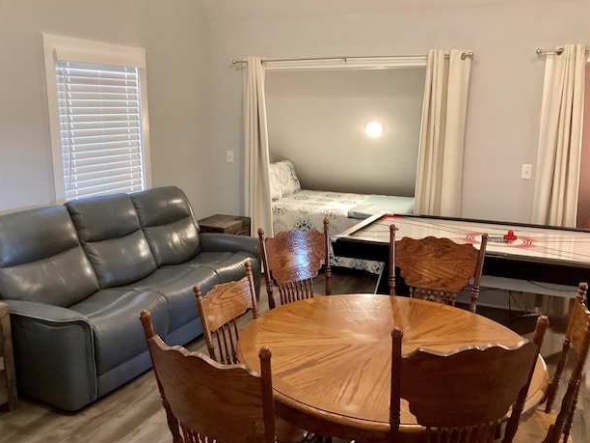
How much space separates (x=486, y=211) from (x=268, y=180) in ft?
6.32

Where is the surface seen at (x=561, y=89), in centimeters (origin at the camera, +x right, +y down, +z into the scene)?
(193, -95, 384)

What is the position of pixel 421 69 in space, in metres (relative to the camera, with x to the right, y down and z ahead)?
(1.27, -1.53, 5.35)

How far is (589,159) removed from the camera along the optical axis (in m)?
5.37

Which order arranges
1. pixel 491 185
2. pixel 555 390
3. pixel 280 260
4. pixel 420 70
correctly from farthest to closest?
1. pixel 420 70
2. pixel 491 185
3. pixel 280 260
4. pixel 555 390

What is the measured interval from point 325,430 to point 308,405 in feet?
0.28

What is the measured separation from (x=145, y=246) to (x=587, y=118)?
4431 millimetres

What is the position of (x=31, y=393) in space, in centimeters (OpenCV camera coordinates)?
(-139, 90, 280)

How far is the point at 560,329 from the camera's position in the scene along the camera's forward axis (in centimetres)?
385

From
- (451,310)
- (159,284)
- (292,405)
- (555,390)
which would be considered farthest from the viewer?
(159,284)

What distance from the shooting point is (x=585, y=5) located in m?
3.76

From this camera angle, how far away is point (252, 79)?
15.7 ft

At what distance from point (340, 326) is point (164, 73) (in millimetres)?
3246

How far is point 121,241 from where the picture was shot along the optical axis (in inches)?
144

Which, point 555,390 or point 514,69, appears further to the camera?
point 514,69

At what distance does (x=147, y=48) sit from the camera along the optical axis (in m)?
4.33

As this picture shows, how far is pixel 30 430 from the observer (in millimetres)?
2591

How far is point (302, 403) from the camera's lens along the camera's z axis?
1.54m

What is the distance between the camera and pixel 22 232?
3015mm

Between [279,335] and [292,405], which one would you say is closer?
[292,405]

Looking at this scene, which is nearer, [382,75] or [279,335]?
[279,335]

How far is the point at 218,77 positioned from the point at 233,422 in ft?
13.9

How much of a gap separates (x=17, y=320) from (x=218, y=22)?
3.34 metres
